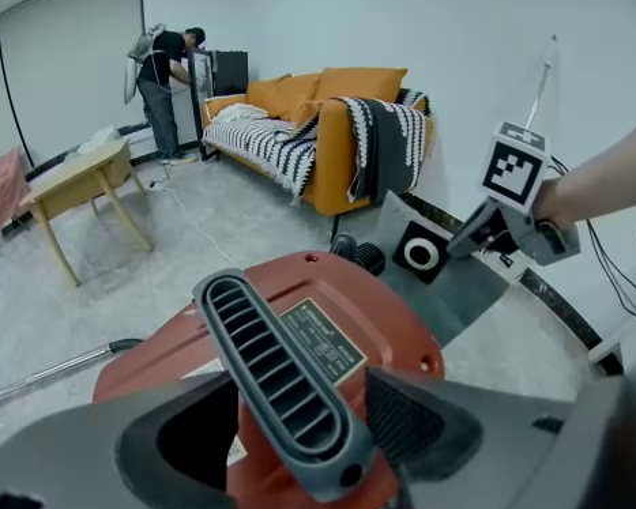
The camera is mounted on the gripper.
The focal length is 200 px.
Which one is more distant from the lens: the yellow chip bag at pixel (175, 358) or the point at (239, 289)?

no yellow chip bag in view

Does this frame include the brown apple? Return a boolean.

false

How far is the bag at pixel (459, 300) from where the picture was taken? No need to be exact. Say it as you would aloud.

three hundred twenty millimetres

Checking: how far is the orange sofa at pixel (322, 129) from my camera right now? No need to be exact. Say it as you would aloud.

six hundred one millimetres

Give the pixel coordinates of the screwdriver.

no screwdriver in view

What's the z-distance of the point at (125, 327) from the camera? No need to be exact. Say it as you would aloud.

five hundred two millimetres

